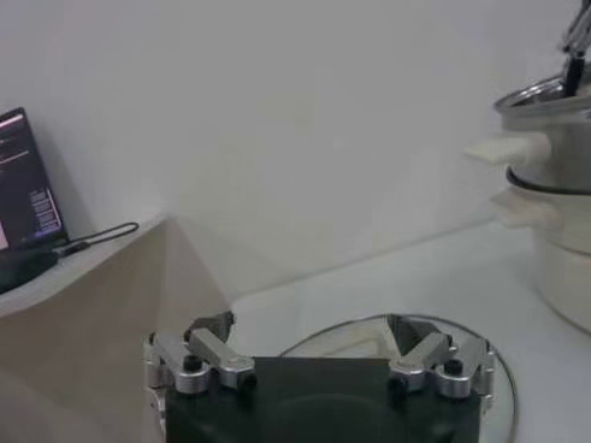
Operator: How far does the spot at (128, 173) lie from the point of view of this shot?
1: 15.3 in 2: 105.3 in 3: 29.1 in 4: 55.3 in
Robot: 3: 29.1 in
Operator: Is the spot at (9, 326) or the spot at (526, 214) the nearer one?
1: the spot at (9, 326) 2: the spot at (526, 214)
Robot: 2: the spot at (526, 214)
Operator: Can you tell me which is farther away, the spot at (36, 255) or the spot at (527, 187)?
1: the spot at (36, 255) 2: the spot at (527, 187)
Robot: 1: the spot at (36, 255)
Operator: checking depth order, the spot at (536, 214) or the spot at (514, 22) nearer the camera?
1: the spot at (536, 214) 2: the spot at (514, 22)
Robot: 1: the spot at (536, 214)
